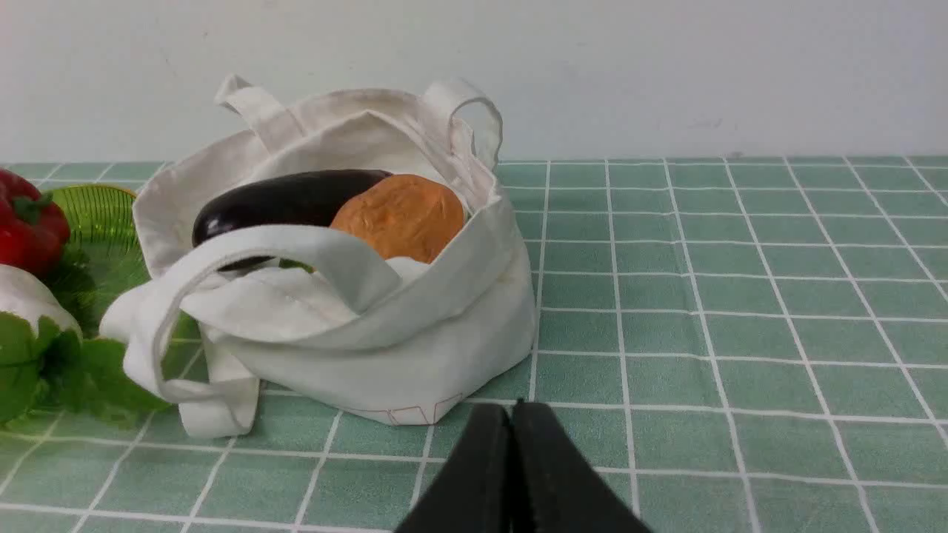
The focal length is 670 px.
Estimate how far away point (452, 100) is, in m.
0.385
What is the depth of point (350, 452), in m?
0.326
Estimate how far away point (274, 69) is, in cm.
58.7
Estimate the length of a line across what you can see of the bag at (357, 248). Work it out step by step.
Actual span: about 18.5 cm
Opposite edges: (146, 261), (522, 238)
Span in pixels = sqrt((522 - 146)^2 + (261 - 238)^2) = 377 px
